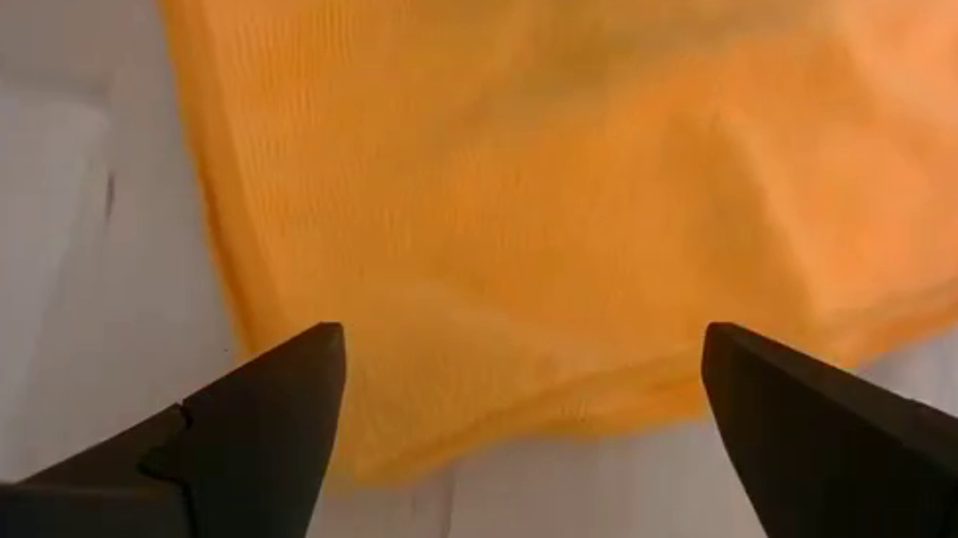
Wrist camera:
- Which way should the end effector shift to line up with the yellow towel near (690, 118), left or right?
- right
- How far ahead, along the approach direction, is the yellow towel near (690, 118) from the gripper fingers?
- 93 mm
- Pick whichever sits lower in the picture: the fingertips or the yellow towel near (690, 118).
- the fingertips
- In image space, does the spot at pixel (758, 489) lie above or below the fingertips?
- below
